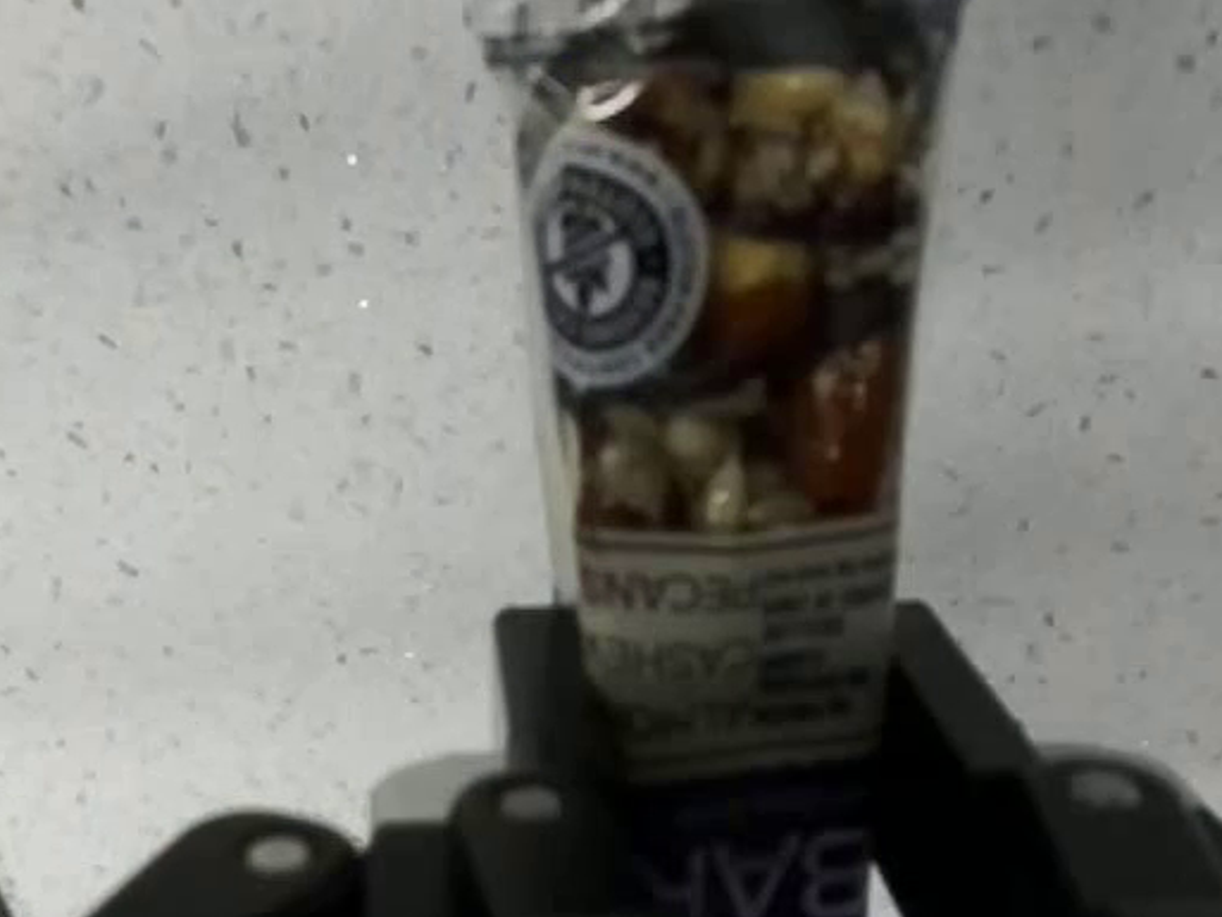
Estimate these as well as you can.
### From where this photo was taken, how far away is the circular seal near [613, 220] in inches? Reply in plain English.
The distance from the camera to the circular seal near [613, 220] is 5.1 in.

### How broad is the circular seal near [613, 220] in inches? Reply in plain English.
The span of the circular seal near [613, 220] from edge to edge is 0.5 in.

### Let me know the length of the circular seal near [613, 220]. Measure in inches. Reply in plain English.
A ruler laid along the circular seal near [613, 220] would read about 0.8 in.

